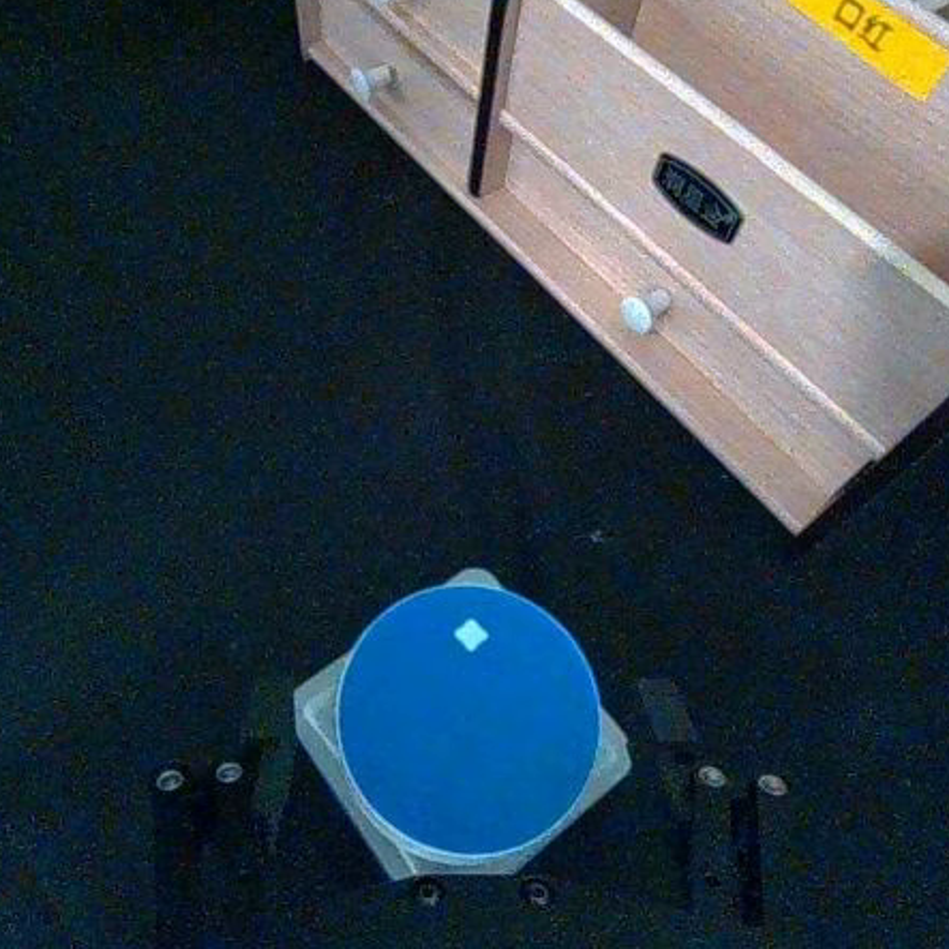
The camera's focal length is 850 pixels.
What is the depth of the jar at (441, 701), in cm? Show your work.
True size ~ 5.6 cm
Edge pixels: (381, 613), (543, 850)
Size in the image = sqrt((543 - 381)**2 + (850 - 613)**2) = 287 px
Depth = focal length * true size / size in the image = 850 * 5.6 / 287 = 16.6 cm
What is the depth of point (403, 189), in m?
0.318
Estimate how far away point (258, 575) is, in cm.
24.1
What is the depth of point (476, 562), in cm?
24.6
